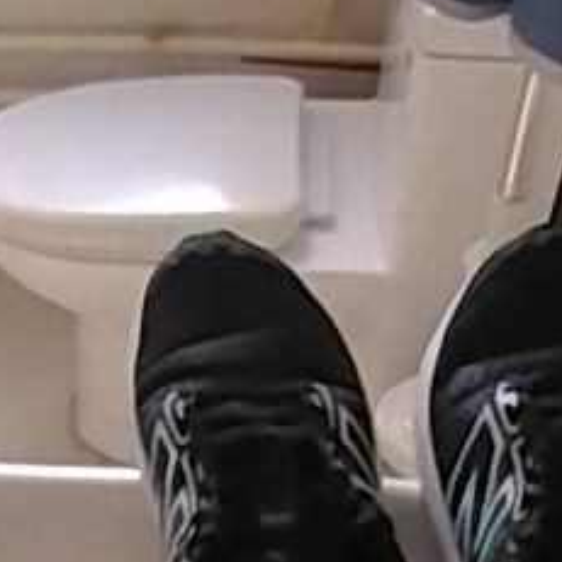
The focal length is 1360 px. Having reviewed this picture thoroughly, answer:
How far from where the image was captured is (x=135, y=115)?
1.736 meters

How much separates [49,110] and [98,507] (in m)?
1.212

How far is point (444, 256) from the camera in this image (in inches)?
57.05

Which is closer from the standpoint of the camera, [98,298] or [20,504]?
[20,504]

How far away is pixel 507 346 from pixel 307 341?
88mm

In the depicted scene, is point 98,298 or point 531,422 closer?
point 531,422

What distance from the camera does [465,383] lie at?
59.7 cm

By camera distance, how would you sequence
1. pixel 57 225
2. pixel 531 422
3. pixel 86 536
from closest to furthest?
pixel 531 422
pixel 86 536
pixel 57 225

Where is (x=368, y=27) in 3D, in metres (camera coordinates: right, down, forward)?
(0.141, -0.411, 2.241)

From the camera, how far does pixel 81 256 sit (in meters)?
1.506

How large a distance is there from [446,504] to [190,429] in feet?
0.384

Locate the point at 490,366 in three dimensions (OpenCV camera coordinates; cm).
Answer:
(8.9, 3.6, 59.4)

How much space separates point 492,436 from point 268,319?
106mm

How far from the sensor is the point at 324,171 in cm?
178.0

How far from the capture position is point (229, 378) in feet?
1.881

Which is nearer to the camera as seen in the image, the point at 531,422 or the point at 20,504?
the point at 531,422

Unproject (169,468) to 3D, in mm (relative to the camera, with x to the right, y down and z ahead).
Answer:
(-45, 76, 548)

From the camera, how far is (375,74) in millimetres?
2141

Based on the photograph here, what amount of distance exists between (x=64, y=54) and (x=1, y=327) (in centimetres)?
46.1

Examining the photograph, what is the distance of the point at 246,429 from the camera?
53.3cm

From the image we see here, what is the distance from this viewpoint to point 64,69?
221.2 centimetres

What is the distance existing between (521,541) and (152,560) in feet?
0.586

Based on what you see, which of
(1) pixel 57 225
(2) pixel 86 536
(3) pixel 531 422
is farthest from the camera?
(1) pixel 57 225
